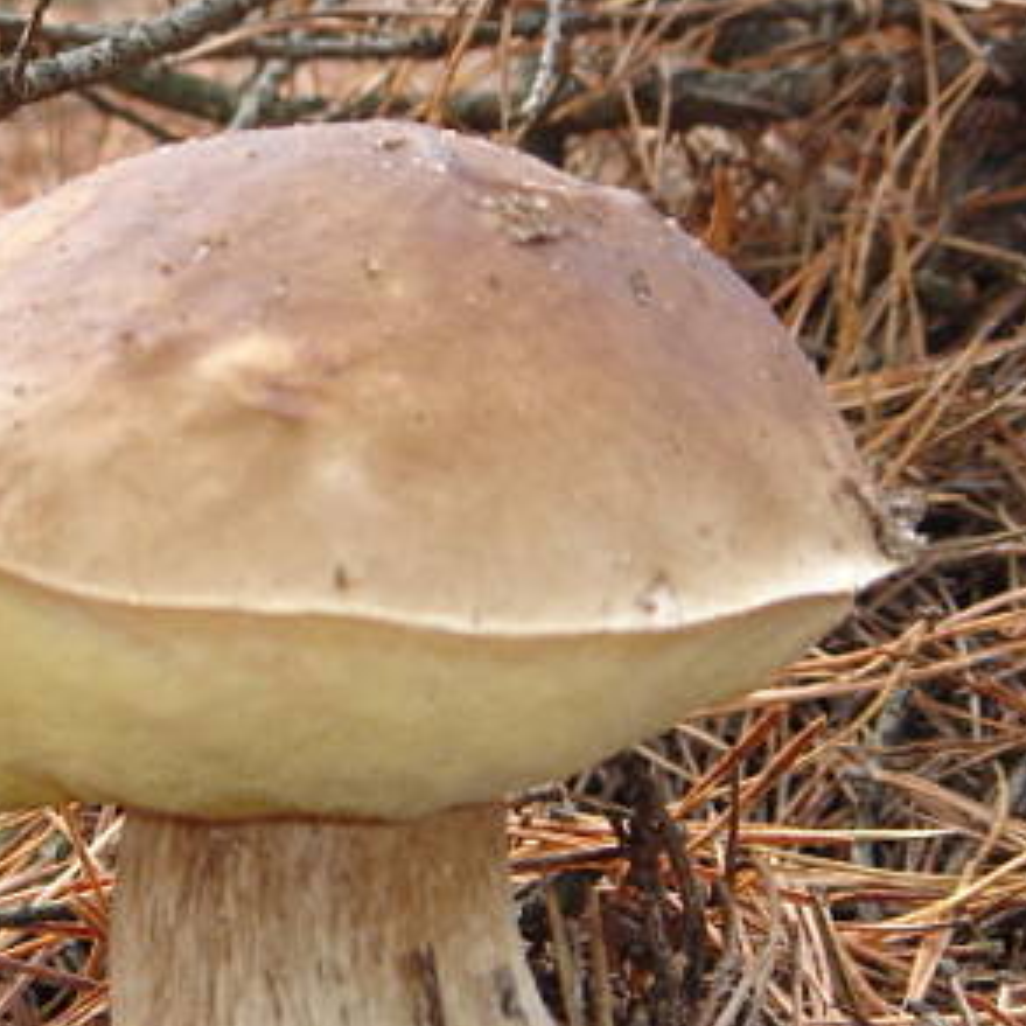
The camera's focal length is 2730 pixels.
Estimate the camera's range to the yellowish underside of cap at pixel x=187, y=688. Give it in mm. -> 284 mm
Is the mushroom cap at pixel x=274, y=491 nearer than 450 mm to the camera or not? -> yes
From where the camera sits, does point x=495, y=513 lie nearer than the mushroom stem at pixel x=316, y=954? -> yes
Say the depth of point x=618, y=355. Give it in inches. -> 12.1 in
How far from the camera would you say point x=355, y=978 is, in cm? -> 34.0 cm
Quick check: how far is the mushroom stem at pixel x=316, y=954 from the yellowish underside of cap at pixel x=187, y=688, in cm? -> 6.8 cm
